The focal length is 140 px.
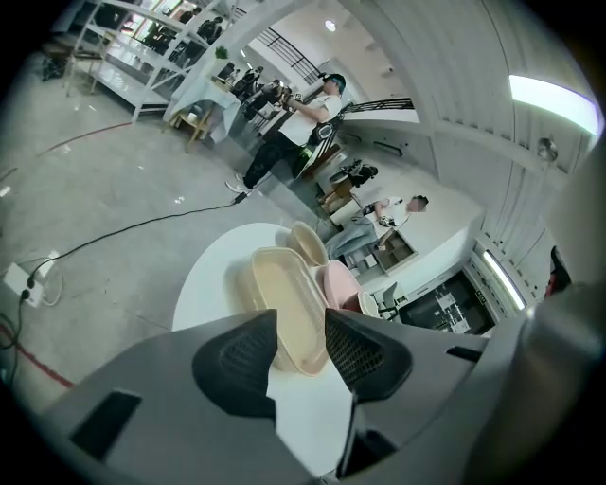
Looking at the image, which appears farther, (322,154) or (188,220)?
(322,154)

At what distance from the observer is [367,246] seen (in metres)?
2.446

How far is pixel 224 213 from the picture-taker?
1.220 metres

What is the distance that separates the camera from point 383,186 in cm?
347.6

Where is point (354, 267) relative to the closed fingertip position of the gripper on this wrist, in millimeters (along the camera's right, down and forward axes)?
(913, 413, 2343)

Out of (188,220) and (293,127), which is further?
(293,127)

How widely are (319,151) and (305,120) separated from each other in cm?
404.9

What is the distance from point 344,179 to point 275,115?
2524mm

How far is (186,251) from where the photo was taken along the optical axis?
75.9 cm

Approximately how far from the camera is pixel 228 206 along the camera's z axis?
1301mm

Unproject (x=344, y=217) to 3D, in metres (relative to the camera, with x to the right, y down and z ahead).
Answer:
(1.014, -0.598, 3.426)

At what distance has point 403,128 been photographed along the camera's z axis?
210.9 cm

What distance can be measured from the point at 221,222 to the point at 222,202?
0.259 m

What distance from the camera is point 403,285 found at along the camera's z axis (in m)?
2.605

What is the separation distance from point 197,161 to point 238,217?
83.0 cm

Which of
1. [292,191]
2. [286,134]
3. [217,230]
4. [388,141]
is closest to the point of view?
[217,230]

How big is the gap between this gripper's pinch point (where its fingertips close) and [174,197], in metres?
1.298

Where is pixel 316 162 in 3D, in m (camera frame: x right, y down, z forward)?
(0.403, -2.342, 3.900)

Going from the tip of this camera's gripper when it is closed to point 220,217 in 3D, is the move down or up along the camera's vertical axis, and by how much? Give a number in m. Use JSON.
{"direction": "up", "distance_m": 0.266}

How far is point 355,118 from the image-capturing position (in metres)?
3.719

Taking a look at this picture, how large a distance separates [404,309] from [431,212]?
351.4 centimetres

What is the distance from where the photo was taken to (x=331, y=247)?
88.04 inches

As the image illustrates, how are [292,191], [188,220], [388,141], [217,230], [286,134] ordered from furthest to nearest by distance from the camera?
[388,141] > [292,191] > [286,134] > [217,230] > [188,220]

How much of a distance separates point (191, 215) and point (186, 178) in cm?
44.9

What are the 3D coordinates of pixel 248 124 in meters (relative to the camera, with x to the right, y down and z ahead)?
(-1.527, -3.287, 3.208)

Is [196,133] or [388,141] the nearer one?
[196,133]

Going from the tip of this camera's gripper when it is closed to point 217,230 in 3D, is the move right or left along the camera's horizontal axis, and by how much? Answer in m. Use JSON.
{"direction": "left", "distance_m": 0.702}
